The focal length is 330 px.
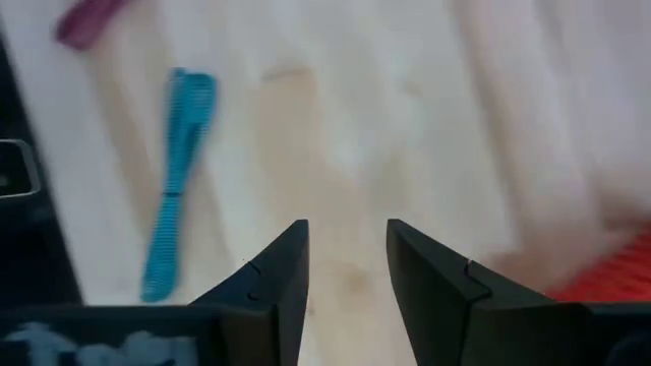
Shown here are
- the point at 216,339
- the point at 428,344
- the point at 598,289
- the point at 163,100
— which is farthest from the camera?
the point at 163,100

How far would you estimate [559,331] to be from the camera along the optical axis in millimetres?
42

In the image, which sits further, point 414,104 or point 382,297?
point 382,297

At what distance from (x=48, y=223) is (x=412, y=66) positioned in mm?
301

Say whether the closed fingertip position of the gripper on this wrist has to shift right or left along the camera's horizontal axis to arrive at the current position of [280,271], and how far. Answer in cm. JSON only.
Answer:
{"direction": "left", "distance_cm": 2.0}

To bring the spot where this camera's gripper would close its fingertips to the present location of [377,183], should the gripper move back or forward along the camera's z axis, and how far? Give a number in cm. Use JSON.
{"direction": "forward", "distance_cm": 9.7}

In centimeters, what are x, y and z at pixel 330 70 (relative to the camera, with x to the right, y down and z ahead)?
(0.4, -7.0, 20.5)

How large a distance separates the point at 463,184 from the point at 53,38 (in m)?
0.314

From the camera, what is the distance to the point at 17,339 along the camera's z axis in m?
0.035

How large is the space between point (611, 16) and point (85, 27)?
1.085 feet

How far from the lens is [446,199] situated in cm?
19.9

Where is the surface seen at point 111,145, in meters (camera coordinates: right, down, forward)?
(-0.159, -0.028, 0.246)

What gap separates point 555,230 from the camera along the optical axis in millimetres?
192

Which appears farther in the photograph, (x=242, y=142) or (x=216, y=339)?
(x=242, y=142)

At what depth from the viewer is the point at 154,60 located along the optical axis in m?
0.231

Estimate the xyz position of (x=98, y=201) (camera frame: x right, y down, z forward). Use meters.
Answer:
(-0.174, 0.014, 0.253)

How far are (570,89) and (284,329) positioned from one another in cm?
19.6

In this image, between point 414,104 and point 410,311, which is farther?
point 414,104

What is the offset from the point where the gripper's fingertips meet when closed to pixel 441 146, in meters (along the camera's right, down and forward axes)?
(0.059, -0.040, 0.086)

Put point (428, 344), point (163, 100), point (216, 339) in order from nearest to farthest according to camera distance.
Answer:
point (216, 339)
point (428, 344)
point (163, 100)

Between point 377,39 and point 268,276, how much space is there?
0.171 meters

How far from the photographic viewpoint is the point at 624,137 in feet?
0.576

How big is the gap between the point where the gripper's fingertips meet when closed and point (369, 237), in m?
0.107

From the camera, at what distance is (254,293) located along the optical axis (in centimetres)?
6.2

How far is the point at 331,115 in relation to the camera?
0.207 metres

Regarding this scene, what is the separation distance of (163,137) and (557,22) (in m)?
0.253

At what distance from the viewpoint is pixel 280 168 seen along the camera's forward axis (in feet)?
0.715
